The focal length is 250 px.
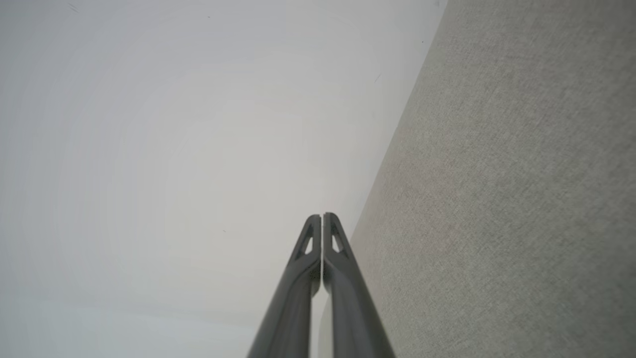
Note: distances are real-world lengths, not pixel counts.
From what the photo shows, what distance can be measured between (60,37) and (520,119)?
0.709 metres

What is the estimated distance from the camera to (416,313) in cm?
23.8

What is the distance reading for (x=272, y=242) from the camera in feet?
2.429

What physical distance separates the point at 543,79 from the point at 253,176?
566 mm

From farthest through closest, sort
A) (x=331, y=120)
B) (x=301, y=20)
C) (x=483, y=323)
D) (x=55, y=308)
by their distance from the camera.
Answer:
(x=55, y=308), (x=331, y=120), (x=301, y=20), (x=483, y=323)

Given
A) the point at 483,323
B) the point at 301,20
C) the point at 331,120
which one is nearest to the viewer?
the point at 483,323

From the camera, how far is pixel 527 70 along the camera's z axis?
168mm

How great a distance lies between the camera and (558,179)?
13.6cm

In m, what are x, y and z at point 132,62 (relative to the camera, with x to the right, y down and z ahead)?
(-0.362, -0.226, 0.467)

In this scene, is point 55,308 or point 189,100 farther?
point 55,308

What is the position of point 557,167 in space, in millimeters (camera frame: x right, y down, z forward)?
(138, -6, 137)

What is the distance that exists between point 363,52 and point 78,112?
2.010ft

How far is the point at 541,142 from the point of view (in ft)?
0.489

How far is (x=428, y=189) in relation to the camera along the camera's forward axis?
25.6 centimetres

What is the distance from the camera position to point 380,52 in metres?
0.505

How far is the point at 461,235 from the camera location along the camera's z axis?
199mm

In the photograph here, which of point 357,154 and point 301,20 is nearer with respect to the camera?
point 301,20

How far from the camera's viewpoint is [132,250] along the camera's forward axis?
0.692 meters

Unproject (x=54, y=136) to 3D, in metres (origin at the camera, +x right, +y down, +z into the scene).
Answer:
(-0.583, -0.092, 0.518)

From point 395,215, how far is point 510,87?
18.8cm

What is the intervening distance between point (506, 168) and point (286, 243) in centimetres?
65.0

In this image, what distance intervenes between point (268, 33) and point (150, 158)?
0.390 metres

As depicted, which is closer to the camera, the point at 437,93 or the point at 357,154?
the point at 437,93
